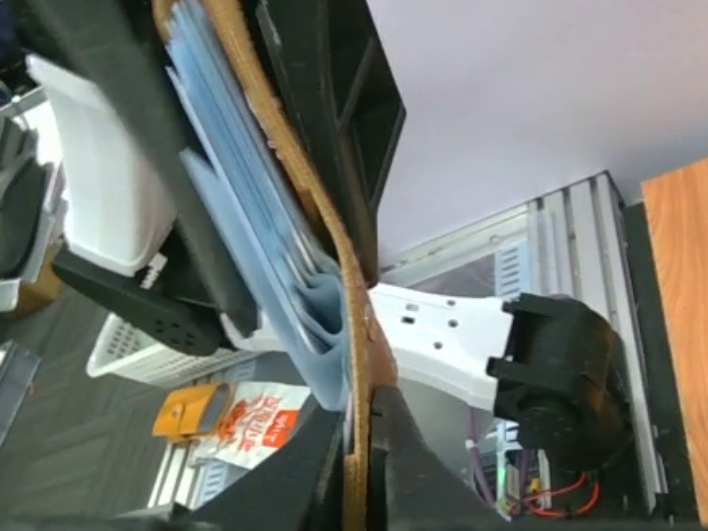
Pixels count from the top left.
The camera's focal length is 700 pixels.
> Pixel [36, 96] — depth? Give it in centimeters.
60.7
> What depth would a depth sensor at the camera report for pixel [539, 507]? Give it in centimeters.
51.4
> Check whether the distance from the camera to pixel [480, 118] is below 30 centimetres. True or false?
false
